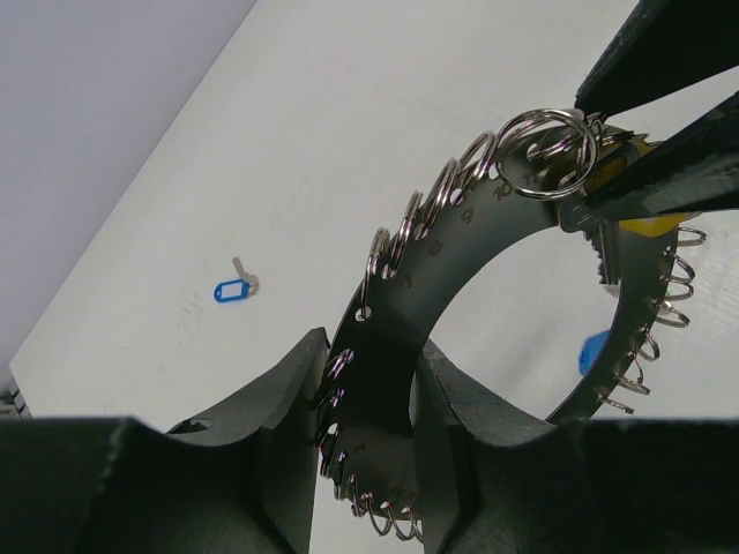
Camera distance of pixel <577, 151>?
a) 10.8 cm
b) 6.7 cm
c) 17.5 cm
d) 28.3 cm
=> a)
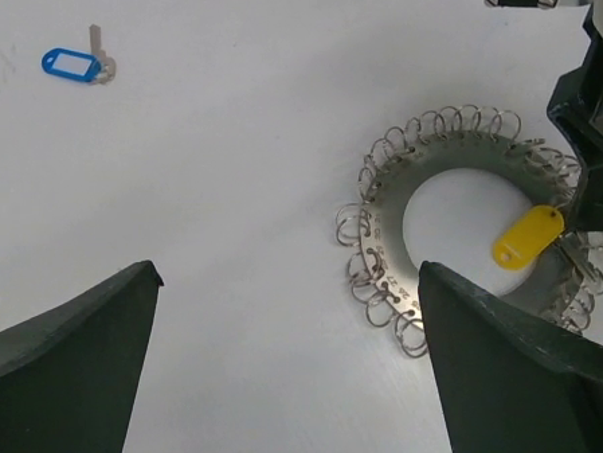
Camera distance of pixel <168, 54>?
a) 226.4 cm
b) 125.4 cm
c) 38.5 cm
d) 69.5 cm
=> c)
